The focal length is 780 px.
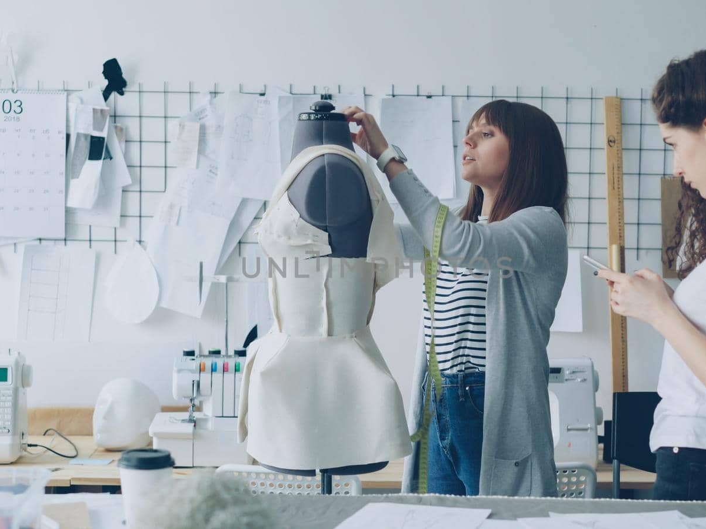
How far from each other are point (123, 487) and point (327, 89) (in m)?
2.00

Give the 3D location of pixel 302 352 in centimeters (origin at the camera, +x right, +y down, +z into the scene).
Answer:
(-9, 17, 148)

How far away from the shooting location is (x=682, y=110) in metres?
1.28

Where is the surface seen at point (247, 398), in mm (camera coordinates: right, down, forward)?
(-212, 270, 1578)

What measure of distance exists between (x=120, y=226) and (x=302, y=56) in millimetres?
903

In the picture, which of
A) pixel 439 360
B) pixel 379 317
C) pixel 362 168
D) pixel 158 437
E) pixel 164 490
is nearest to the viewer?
pixel 164 490

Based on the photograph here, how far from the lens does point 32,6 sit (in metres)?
2.80

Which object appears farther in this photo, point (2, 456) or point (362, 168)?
point (2, 456)

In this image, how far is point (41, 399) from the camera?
285 cm

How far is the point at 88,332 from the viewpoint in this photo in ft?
9.37

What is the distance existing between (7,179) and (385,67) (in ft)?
4.61

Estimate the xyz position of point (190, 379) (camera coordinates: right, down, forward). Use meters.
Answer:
(-0.51, 0.36, 2.47)

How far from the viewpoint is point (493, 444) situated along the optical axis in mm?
1620

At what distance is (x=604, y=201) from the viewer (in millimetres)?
2879

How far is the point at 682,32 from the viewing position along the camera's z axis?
2.85 metres

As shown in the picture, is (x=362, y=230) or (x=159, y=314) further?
(x=159, y=314)

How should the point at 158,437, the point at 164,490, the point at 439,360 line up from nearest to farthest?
1. the point at 164,490
2. the point at 439,360
3. the point at 158,437

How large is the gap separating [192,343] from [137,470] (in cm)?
184

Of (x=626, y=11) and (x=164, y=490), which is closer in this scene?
(x=164, y=490)

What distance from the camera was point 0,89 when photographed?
2.81 m

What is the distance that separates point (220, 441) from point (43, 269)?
96 cm

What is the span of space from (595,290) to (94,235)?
1841 millimetres

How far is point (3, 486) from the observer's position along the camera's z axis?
1.08 metres
